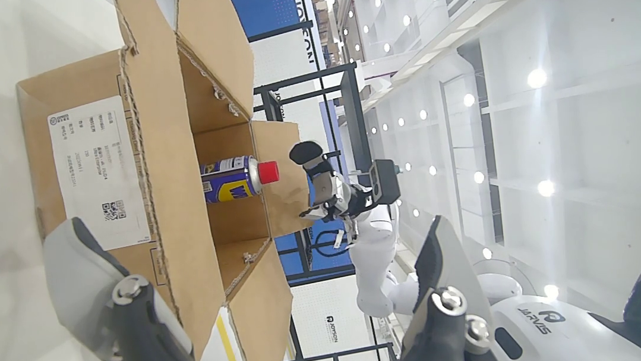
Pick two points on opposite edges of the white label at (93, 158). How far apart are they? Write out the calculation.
Physical size ≈ 12.7 cm
Edges: (82, 106), (114, 249)
Size in pixels = √((114 − 82)² + (249 − 106)²) = 147 px
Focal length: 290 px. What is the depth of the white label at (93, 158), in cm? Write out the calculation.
Depth = focal length × physical size ÷ size in pixels = 290 × 12.7 ÷ 147 = 25.1 cm
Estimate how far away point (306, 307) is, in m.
3.574
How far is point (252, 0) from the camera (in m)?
2.923
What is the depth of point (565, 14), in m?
3.310
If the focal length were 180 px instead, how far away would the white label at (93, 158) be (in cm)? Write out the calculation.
Depth = focal length × physical size ÷ size in pixels = 180 × 12.7 ÷ 147 = 15.6 cm
